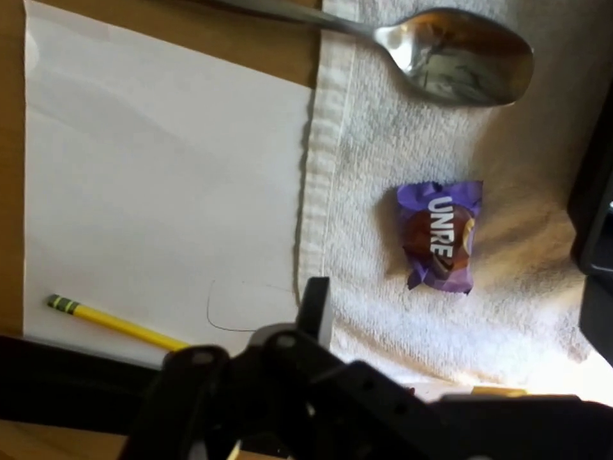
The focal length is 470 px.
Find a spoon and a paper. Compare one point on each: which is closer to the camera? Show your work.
Spoon: pixel (463, 57), depth: about 20.9 cm
Paper: pixel (170, 172), depth: about 24.4 cm
Comparison: 20.9 < 24.4
Answer: spoon
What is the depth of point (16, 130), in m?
0.234
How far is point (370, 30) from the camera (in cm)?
21.1
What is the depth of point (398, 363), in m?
0.293
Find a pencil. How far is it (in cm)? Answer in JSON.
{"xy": [119, 324], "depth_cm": 27.9}
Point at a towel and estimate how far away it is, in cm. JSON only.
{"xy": [375, 146], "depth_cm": 23.6}
